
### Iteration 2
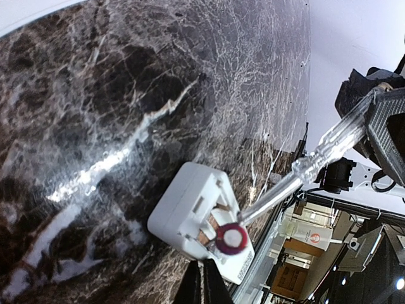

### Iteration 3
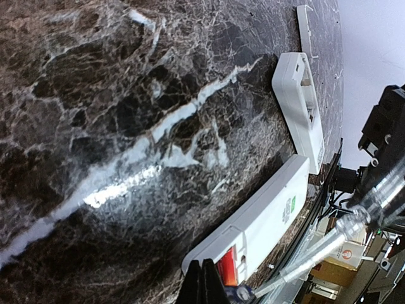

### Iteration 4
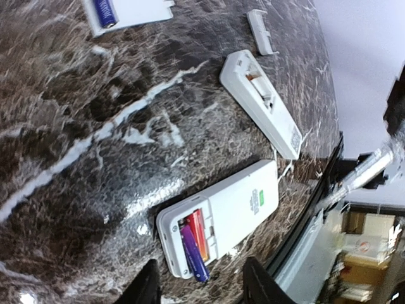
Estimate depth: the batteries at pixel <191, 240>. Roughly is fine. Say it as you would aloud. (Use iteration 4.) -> Thirteen centimetres.
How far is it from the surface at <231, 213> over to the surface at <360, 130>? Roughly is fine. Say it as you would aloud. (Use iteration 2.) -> Eight centimetres.
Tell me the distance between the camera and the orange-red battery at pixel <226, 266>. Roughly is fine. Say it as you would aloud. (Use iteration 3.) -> Eleven centimetres.
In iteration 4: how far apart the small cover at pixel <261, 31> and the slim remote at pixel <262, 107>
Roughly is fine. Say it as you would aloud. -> Ten centimetres.
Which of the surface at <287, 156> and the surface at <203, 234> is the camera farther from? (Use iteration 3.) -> The surface at <287, 156>.
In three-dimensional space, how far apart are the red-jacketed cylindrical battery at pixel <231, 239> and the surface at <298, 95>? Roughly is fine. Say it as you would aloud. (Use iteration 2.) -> Thirty-five centimetres.
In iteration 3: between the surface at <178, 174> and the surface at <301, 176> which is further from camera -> The surface at <301, 176>.
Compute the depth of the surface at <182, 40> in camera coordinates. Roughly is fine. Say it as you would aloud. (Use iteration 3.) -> Eight centimetres.
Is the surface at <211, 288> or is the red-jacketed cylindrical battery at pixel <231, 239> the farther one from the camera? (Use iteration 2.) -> The red-jacketed cylindrical battery at pixel <231, 239>.
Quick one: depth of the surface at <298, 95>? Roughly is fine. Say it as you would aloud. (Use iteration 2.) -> Thirty-six centimetres.
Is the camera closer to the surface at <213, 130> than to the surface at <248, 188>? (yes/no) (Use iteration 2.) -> Yes.
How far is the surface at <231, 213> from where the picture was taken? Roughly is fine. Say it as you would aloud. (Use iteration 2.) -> Ten centimetres.
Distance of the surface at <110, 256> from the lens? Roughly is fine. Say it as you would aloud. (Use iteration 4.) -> Eleven centimetres.
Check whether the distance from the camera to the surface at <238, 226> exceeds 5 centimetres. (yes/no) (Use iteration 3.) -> Yes.
